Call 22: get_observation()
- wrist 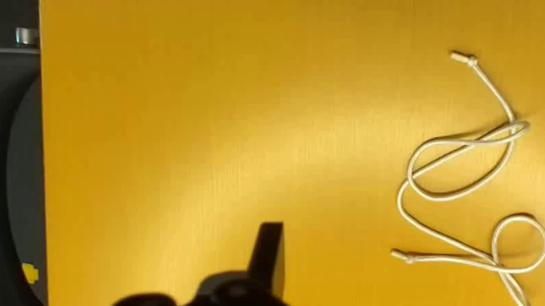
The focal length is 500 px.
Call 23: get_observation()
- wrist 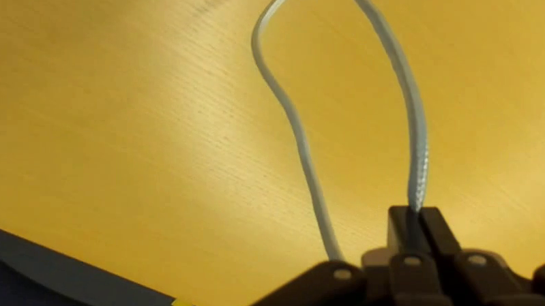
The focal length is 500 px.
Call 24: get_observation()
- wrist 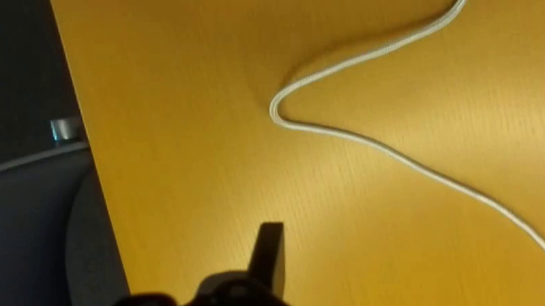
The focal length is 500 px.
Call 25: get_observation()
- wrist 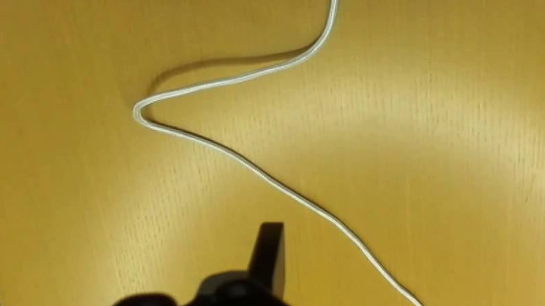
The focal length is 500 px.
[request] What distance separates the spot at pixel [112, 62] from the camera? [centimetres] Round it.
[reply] 49 cm
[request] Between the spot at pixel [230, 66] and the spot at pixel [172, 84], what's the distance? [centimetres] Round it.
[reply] 6 cm
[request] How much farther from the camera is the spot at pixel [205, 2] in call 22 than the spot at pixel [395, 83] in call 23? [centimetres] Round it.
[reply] 12 cm
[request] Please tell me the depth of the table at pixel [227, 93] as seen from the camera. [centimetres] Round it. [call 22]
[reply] 62 cm
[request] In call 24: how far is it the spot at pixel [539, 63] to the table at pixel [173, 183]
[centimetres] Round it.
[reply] 35 cm
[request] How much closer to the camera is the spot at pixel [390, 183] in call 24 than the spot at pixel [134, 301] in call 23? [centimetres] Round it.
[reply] 18 cm
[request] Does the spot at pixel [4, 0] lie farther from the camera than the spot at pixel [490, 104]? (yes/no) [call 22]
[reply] Yes
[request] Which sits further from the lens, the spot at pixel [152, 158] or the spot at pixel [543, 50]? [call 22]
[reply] The spot at pixel [152, 158]
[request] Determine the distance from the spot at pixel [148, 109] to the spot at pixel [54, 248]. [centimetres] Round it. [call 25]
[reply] 19 cm
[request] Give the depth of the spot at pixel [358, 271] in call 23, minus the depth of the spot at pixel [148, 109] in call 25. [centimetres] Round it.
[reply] -38 cm
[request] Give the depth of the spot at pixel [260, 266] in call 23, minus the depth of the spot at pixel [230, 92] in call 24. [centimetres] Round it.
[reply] 11 cm
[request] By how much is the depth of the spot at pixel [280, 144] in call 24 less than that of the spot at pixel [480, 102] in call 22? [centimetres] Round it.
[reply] 8 cm
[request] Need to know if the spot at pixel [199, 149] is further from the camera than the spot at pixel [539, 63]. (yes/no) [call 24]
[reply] Yes
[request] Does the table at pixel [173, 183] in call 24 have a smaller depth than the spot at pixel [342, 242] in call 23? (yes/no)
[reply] Yes
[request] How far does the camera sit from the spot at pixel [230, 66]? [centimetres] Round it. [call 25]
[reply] 48 cm
